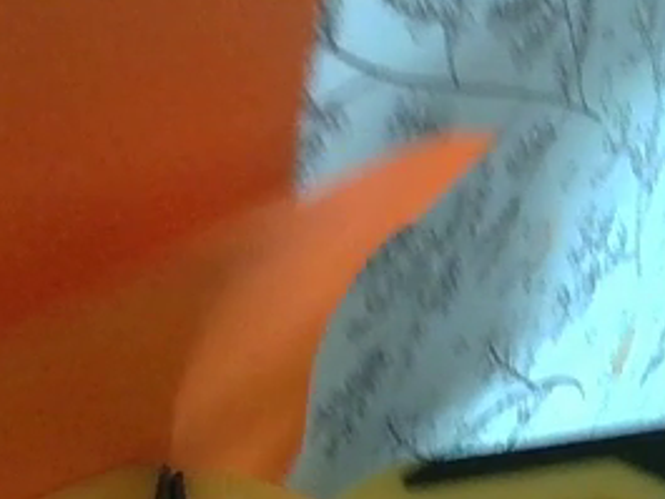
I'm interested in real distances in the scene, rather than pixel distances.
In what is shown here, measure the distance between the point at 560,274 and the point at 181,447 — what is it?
0.399 feet

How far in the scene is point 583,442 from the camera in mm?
131

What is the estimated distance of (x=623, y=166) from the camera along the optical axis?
0.702 feet

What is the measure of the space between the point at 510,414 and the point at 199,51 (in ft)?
0.46

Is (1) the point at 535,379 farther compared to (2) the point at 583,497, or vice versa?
(1) the point at 535,379

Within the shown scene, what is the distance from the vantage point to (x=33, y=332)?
0.252ft

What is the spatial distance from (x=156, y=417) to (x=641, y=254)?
183 mm

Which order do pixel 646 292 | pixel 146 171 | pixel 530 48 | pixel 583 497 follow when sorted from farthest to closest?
pixel 646 292, pixel 530 48, pixel 583 497, pixel 146 171

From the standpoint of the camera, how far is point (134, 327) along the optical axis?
0.09 metres

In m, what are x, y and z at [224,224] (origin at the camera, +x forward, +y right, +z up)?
(0.094, -0.010, 0.002)

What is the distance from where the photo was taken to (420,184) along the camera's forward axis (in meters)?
0.14

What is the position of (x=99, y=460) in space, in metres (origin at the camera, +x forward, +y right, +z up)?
(0.087, -0.021, -0.019)

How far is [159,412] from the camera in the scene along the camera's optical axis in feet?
0.30

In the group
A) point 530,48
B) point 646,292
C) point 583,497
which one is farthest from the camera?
point 646,292

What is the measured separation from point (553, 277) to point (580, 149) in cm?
2.6

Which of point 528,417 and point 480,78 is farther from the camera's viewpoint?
point 528,417

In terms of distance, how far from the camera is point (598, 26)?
0.565ft

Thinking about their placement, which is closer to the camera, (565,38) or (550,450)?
(550,450)

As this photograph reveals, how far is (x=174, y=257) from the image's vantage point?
89 mm

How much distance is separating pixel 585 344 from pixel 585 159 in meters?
0.06

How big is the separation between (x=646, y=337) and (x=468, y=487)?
17.3 cm

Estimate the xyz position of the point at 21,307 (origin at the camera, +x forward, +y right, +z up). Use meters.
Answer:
(0.075, -0.024, -0.005)

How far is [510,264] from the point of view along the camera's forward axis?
0.18 metres
